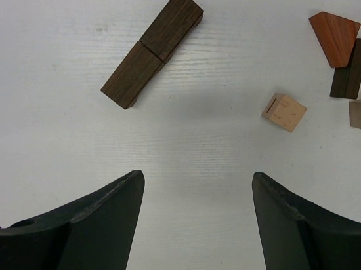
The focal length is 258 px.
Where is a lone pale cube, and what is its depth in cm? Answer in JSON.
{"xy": [284, 112], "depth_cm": 25.9}
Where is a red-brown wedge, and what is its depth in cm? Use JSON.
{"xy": [335, 37], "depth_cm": 24.6}
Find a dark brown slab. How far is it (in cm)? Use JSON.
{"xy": [349, 68], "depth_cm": 25.5}
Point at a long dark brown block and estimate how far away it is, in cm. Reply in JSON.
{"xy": [152, 49], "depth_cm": 23.5}
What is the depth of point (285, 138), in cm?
29.7
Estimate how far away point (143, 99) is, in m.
0.274
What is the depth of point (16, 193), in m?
0.288
